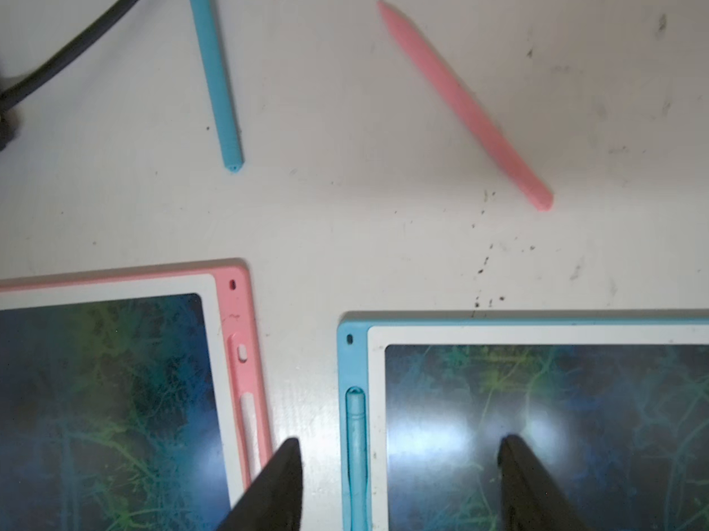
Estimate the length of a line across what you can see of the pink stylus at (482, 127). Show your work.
Physical size ≈ 12.3 cm
Opposite edges: (378, 0), (549, 209)
Size in the image = √((549 - 378)² + (209 - 0)²) = 270 px
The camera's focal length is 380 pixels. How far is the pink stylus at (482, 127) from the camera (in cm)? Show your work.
Depth = focal length · physical size / size in the image = 380 · 12.3 / 270 = 17.3 cm
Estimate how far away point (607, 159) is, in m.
0.179
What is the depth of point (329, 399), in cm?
19.6
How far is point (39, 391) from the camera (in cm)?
20.4
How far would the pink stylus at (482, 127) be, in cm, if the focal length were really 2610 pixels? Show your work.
Depth = focal length · physical size / size in the image = 2610 · 12.3 / 270 = 118.9 cm
